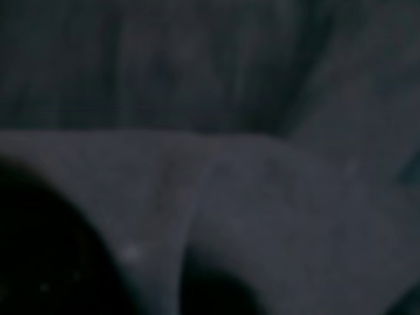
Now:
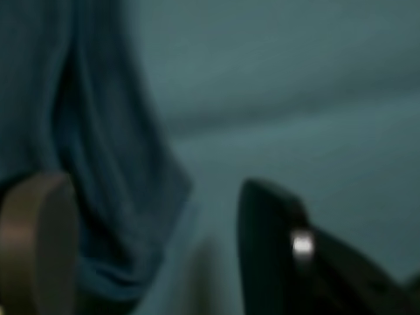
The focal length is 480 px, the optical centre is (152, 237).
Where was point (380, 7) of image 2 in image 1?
out of view
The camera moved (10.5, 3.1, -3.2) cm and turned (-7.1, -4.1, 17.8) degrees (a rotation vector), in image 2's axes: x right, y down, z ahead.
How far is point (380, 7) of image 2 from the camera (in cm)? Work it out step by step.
Match in image 1: out of view, so can't triangulate
Depth by eye ≈ 13.3 cm
